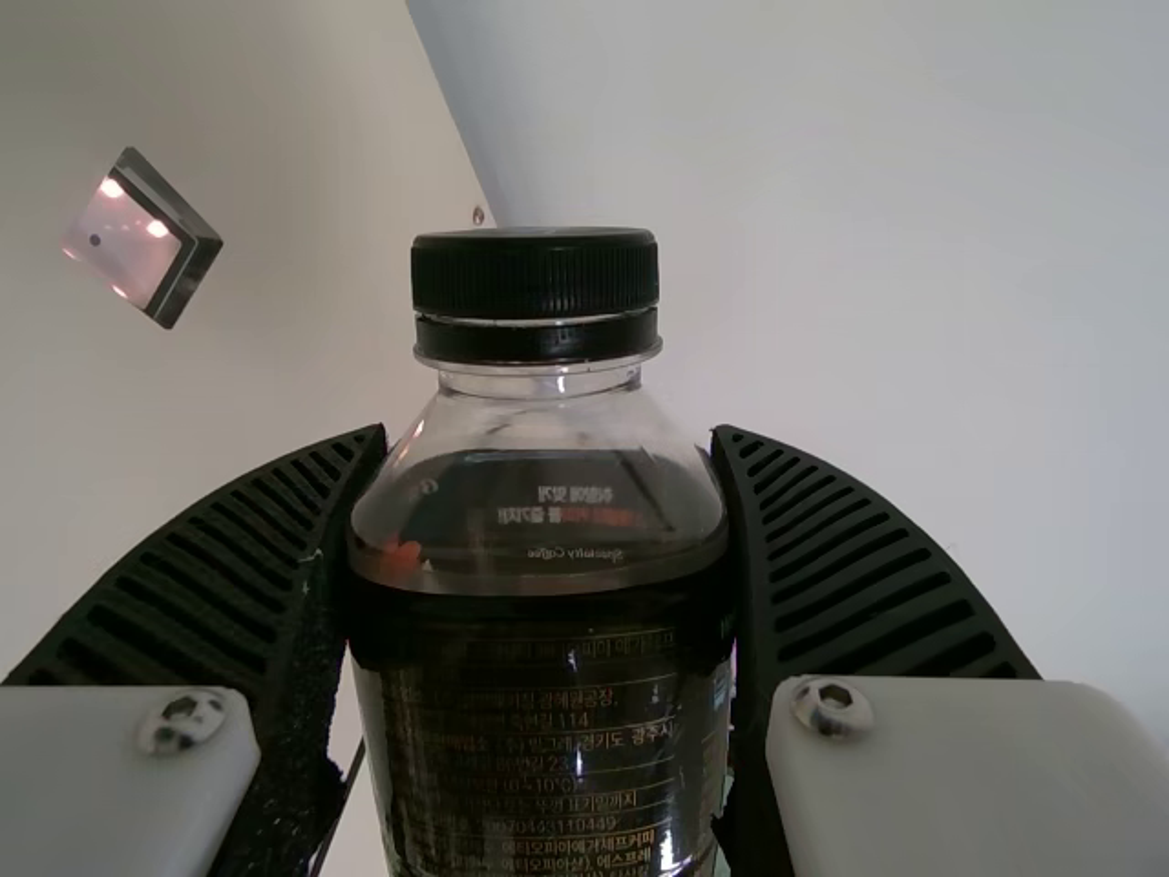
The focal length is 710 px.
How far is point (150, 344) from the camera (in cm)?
32.0
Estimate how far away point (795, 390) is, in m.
0.697
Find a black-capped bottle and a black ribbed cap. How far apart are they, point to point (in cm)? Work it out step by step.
Black-capped bottle: pixel (537, 622), depth ≈ 8.9 cm
Black ribbed cap: pixel (508, 274), depth ≈ 9.6 cm
Gap in the image plane ≈ 4.5 cm
Depth gap = 9.6 - 8.9 = 0.7 cm
Total distance = sqrt(gap in the image plane^2 + depth gap^2) = sqrt(4.5^2 + 0.7^2) = 4.6 cm
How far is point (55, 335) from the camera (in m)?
0.277
